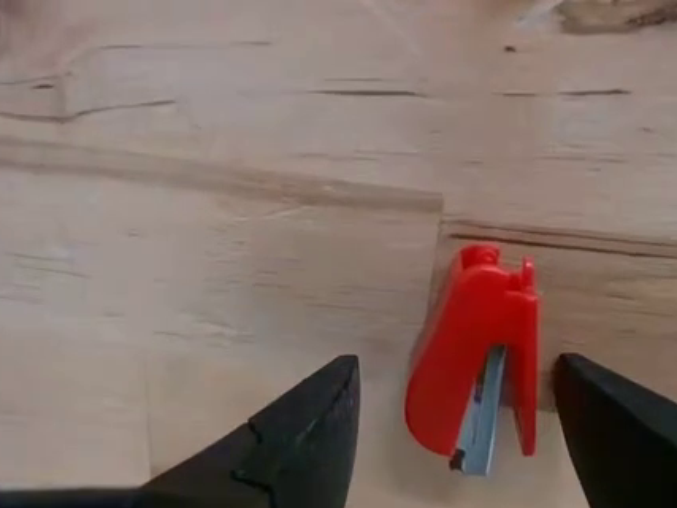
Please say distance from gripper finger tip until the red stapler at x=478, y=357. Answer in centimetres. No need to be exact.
1 cm in a straight line.
